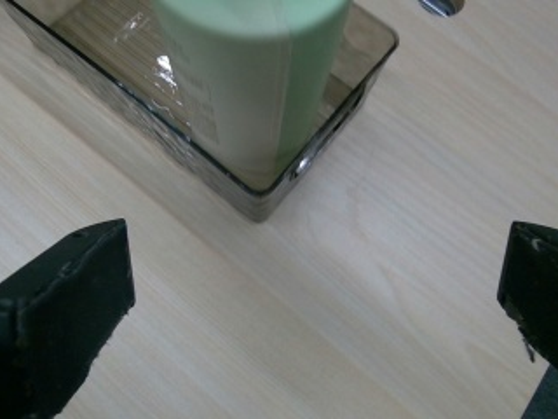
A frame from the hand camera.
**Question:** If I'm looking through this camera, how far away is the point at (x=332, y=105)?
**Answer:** 32.6 centimeters

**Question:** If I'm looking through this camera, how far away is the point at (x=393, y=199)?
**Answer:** 30.8 centimeters

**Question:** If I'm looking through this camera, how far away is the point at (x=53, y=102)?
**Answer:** 31.2 centimeters

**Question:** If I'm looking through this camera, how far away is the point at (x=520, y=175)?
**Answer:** 32.3 centimeters

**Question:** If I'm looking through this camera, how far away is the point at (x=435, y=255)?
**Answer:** 29.8 centimeters

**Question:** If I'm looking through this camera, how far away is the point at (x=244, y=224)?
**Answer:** 29.5 centimeters

